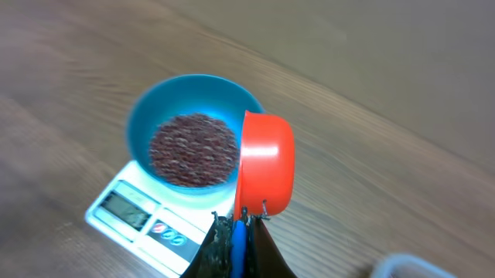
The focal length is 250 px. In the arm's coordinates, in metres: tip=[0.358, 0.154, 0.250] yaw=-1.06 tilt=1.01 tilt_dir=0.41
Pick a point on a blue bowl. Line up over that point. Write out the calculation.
Blue bowl: at (205, 93)
Spot straight below the gripper: (213, 277)
Gap right in the picture ≈ -0.033 m
Gap up in the picture ≈ 0.229 m
Picture right, in the arm's axes = (cos(yaw), sin(yaw)) = (cos(-1.06), sin(-1.06)) = (0.489, -0.872)
Picture up, in the arm's axes = (-sin(yaw), cos(yaw)) = (0.872, 0.489)
Move = gap right × picture right + gap up × picture up = -0.033 × (0.489, -0.872) + 0.229 × (0.872, 0.489) = (0.184, 0.141) m
New position = tip + move = (0.358, 0.154) + (0.184, 0.141) = (0.542, 0.295) m
Length of the move = √(0.184² + 0.141²) = 0.232 m
Lined up before moving (within 0.02 m)? 0.232 ≥ 0.02, so no
